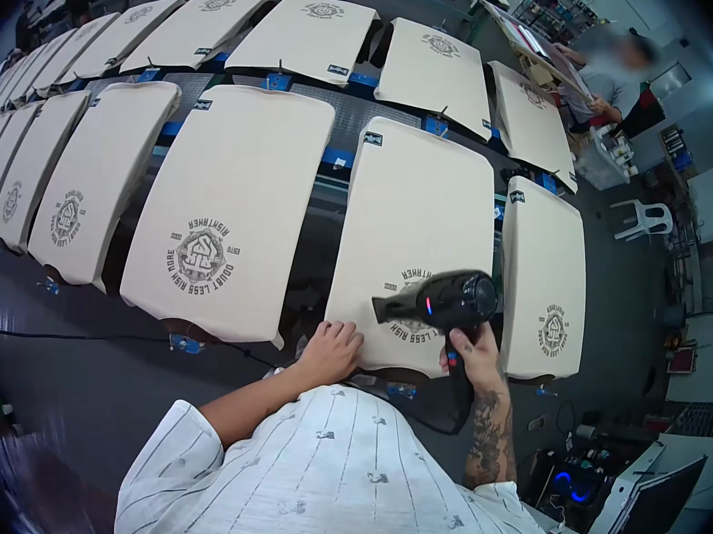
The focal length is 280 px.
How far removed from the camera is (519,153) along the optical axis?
823mm

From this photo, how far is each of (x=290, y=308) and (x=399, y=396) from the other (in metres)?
0.412

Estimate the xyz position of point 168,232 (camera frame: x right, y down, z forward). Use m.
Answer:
(-0.430, -0.080, 0.532)

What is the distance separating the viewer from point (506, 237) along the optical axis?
796 millimetres

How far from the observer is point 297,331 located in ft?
2.402

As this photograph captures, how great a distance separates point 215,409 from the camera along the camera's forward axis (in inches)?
14.65

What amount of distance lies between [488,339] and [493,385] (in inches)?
2.69

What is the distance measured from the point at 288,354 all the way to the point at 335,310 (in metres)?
0.228

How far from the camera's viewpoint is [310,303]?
826 mm

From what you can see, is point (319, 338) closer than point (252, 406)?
No

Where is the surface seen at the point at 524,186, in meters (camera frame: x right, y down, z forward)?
(0.554, -0.268, 0.775)

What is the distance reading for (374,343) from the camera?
0.603 meters

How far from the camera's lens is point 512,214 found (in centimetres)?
77.5

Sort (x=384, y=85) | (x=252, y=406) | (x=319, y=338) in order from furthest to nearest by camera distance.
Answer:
(x=384, y=85) → (x=319, y=338) → (x=252, y=406)

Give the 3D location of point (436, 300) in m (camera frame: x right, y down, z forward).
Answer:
(0.126, 0.053, 0.429)

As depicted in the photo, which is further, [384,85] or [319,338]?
[384,85]

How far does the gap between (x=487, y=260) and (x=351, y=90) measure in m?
0.669

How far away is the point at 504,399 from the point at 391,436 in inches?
6.73

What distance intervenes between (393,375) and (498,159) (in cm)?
173.9

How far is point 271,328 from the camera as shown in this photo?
55.4 centimetres

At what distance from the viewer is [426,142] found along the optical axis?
72.5 centimetres

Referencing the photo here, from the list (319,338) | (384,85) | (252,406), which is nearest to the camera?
(252,406)
